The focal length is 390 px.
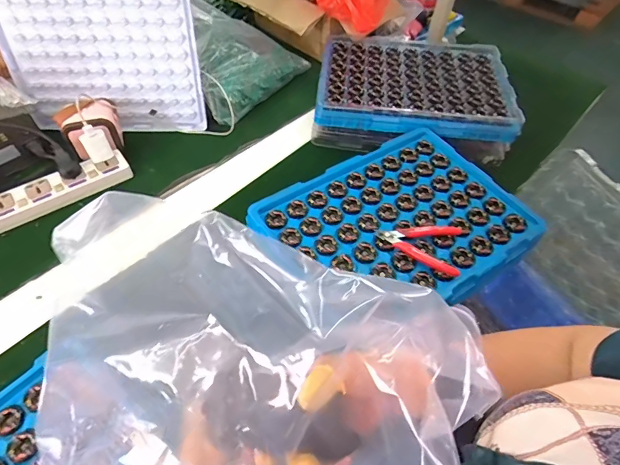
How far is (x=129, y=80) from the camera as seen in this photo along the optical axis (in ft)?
2.345

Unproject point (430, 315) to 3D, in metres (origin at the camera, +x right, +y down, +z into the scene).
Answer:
(0.084, 0.058, 0.275)

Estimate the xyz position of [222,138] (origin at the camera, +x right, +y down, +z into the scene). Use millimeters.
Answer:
(-173, -186, 764)

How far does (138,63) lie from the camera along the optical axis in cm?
69.7

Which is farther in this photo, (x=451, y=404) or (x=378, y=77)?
(x=378, y=77)

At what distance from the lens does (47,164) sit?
0.695 m

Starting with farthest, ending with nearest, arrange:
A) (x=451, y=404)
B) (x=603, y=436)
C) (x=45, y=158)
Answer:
(x=45, y=158)
(x=451, y=404)
(x=603, y=436)

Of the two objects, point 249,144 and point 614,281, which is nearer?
point 614,281

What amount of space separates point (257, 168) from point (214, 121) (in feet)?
0.443

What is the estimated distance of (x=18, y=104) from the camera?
66.1cm

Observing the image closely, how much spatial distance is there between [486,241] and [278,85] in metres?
0.525

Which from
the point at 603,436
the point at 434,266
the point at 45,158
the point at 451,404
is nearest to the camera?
the point at 603,436

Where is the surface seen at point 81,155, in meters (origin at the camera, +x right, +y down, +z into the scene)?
(-0.403, -0.136, 0.674)

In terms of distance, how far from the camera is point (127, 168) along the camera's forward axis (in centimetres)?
67.5

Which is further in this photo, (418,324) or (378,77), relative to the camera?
(378,77)

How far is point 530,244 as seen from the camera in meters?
0.564

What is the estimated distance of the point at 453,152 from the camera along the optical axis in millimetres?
661

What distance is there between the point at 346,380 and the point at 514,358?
165 millimetres

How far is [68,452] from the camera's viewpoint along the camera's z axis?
26.1 centimetres

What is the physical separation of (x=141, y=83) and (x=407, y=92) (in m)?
0.500

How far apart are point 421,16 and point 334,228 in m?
0.756

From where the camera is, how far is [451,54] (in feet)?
2.658

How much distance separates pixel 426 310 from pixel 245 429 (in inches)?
6.09
